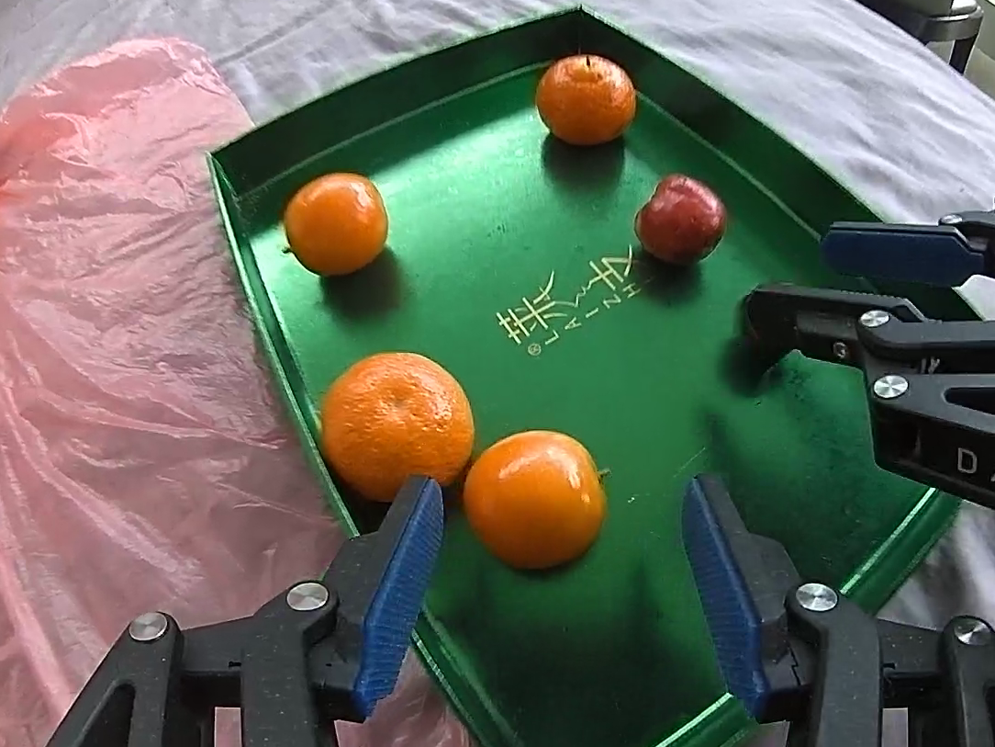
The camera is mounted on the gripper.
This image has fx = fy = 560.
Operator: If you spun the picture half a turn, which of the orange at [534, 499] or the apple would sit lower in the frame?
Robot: the apple
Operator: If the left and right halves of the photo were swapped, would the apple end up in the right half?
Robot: no
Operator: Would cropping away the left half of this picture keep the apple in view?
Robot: yes
